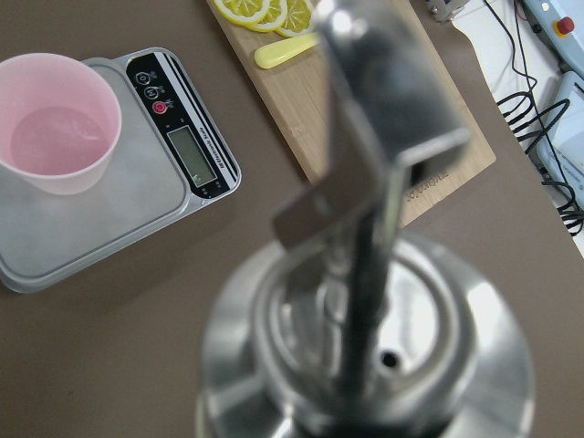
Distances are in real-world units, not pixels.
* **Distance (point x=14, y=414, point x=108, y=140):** 21.4 cm
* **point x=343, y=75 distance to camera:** 8.4 cm
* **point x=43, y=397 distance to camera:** 31.8 cm
